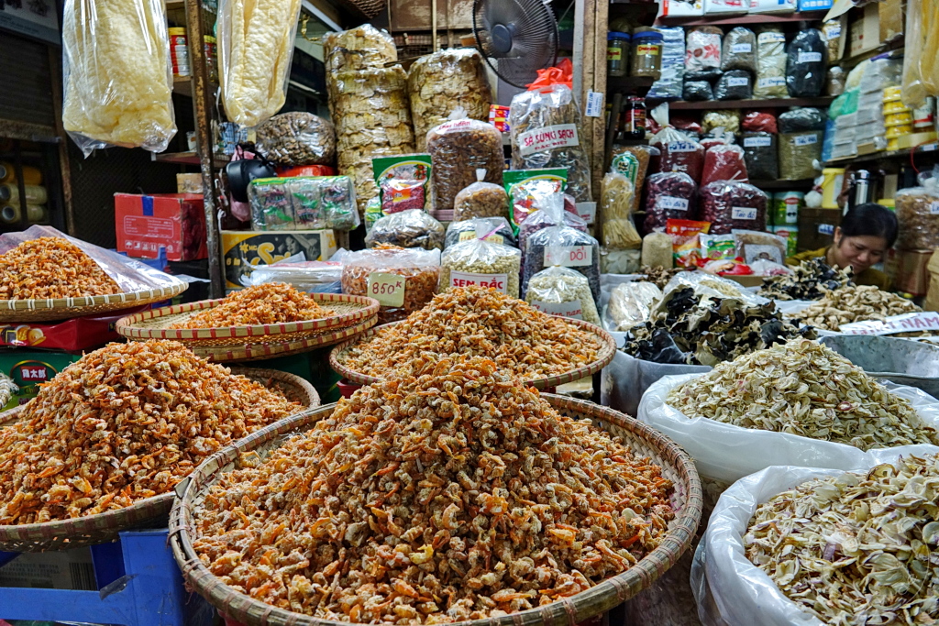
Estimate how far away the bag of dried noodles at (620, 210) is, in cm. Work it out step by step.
Endpoints: (617, 172), (622, 249)
True span: about 23.2 cm
Span in pixels = sqrt((622 - 617)^2 + (249 - 172)^2) = 77 px
Focal length: about 630 px
Depth = focal length * true span / span in pixels = 630 * 23.2 / 77 = 189.8 cm
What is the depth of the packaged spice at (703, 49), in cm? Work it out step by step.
Endpoints: (702, 26), (702, 70)
True span: about 16.3 cm
Span in pixels = 70 - 26 = 44 px
Depth = focal length * true span / span in pixels = 630 * 16.3 / 44 = 233.4 cm
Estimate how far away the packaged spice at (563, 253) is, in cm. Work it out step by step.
Endpoints: (528, 236), (596, 302)
True span: about 23.0 cm
Span in pixels = sqrt((596 - 528)^2 + (302 - 236)^2) = 95 px
Depth = focal length * true span / span in pixels = 630 * 23.0 / 95 = 152.5 cm
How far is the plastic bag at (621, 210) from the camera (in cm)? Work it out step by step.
Endpoints: (617, 172), (621, 249)
True span: about 23.4 cm
Span in pixels = sqrt((621 - 617)^2 + (249 - 172)^2) = 77 px
Depth = focal length * true span / span in pixels = 630 * 23.4 / 77 = 191.5 cm
